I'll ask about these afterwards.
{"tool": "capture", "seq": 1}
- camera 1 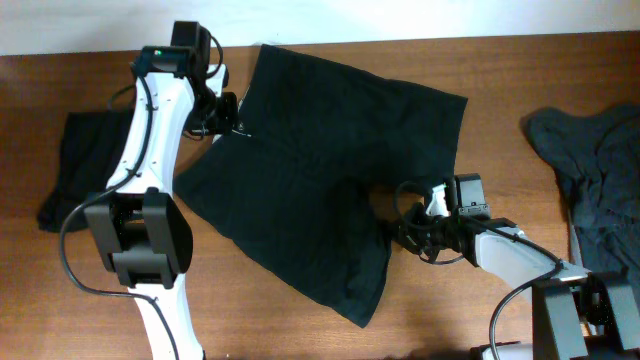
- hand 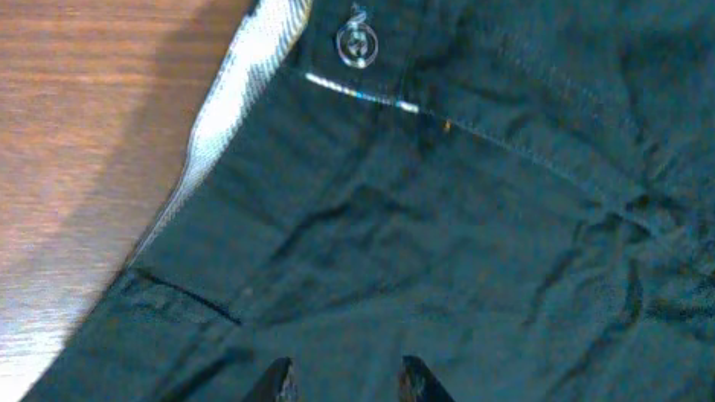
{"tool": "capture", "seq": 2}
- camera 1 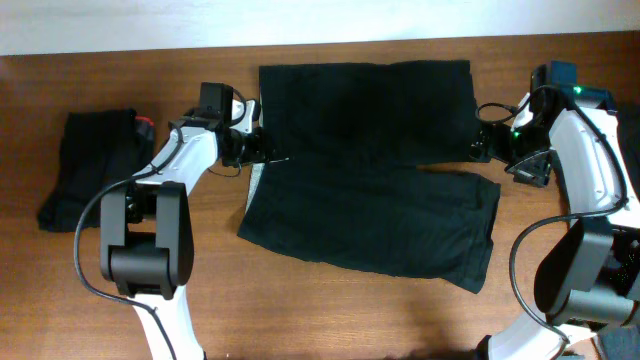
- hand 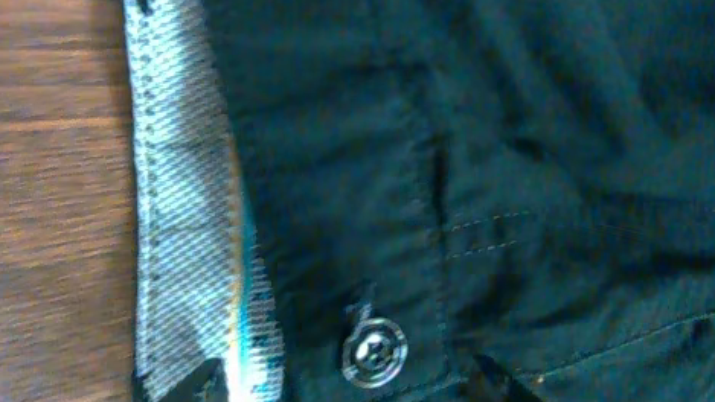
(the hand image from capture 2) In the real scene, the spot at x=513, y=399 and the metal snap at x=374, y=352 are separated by 42 mm, point to point.
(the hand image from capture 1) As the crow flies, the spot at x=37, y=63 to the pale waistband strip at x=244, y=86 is 84 mm.
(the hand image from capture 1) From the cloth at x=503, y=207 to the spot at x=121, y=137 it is 163 mm.
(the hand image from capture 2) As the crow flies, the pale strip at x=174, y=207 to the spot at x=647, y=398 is 167 mm.
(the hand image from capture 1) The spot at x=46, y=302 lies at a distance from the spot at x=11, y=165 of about 62 mm.
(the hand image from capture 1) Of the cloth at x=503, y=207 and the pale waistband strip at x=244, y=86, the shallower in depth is the pale waistband strip.
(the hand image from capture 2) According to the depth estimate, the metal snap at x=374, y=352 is 110 mm from the camera.
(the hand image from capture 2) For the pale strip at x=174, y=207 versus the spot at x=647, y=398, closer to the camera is the pale strip at x=174, y=207.
